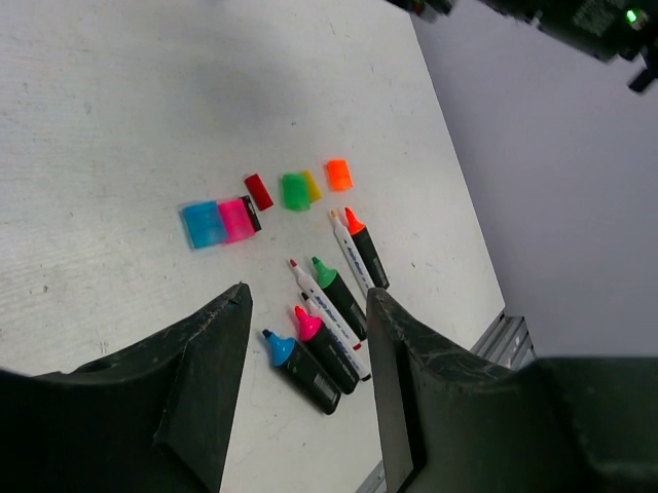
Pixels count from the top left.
1. How far does the camera sit from the point at [102, 434]? A rough figure will do. Tell me briefly.
About 0.06 m from the camera.
2. Please compute the straight-line distance between the point at [527, 27] and the point at [311, 98]. A rough figure will do. Tell me briefly.
Around 0.45 m, point to point.
3. For this image, determine the depth of the point at [527, 27]. A rough figure will do. Tell me briefly.
Somewhere near 0.64 m.
4. What's the camera depth reading for the point at [467, 70]? A rough figure will do. Tell me briefly.
Maybe 0.71 m.
5. depth of the point at [311, 98]
A rough figure will do. Tell me briefly.
Maybe 0.44 m.
6. Out of the point at [569, 323] and the point at [306, 457], which one is the farther away? Answer in a sentence.
The point at [569, 323] is the farther one.
7. How far away from the viewer does the point at [525, 325] sit? A rough figure will do. Answer in a sentence.
Its depth is about 0.77 m.
8. How far from the point at [306, 457] is the point at [525, 325]? A rough figure will do. Tell me briefly.
Looks like 0.60 m.
